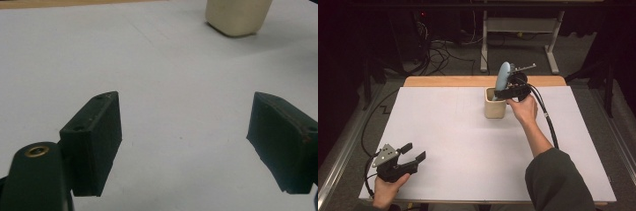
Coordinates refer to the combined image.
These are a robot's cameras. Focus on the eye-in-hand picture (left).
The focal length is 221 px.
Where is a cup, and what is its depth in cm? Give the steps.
Pixel: (238, 17)
Endpoints: (205, 18), (264, 18)
Span in the image = 264 − 205 = 59 px
Actual span ≈ 9.6 cm
Depth = focal length × actual span ÷ span in the image = 221 × 9.6 ÷ 59 = 36.0 cm
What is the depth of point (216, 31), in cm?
37.5
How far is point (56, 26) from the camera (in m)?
0.312
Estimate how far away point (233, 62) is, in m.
0.306
